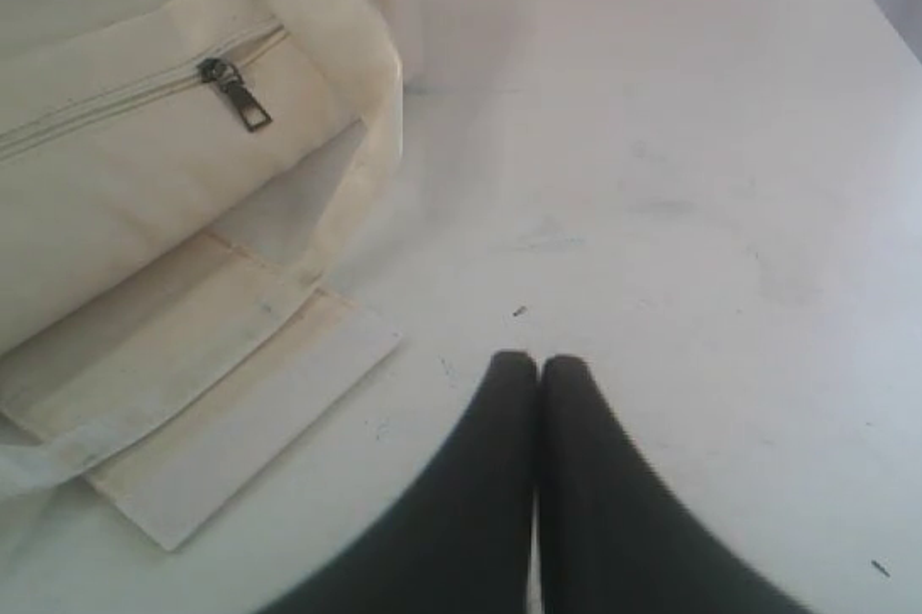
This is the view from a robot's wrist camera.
Q: How much reach is still needed along the approach axis to get level with the zipper at <220, 63>? Roughly is fine.
A: 24 cm
Q: how far left right up down to get on the zipper at <220, 63>
Roughly is fine.
A: left 13 cm, up 0 cm
